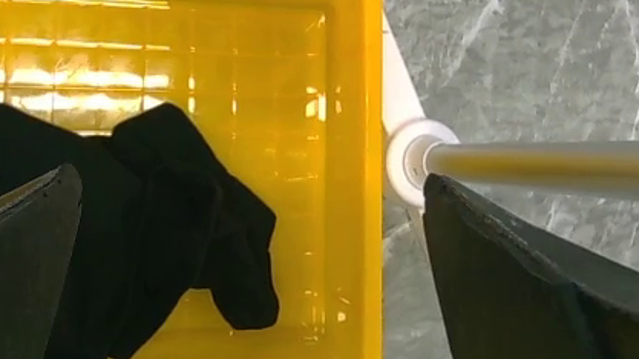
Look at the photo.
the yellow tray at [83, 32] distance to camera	36.3 cm
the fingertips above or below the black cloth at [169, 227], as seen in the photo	above
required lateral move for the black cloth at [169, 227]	left
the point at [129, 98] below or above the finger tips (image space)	above
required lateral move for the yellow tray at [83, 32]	left
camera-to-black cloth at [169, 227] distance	30.3 cm
